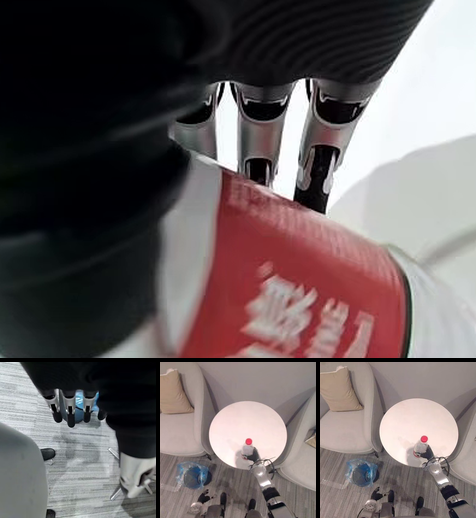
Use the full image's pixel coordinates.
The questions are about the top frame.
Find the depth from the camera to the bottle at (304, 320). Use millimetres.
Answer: Approximately 75mm.
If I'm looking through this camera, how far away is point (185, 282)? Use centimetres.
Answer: Approximately 6.7cm.
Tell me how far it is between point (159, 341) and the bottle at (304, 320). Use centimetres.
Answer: Approximately 3.1cm.
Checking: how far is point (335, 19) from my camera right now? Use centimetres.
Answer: Approximately 7.0cm.
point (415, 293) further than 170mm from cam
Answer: No.
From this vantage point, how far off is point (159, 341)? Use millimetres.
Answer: Approximately 66mm.
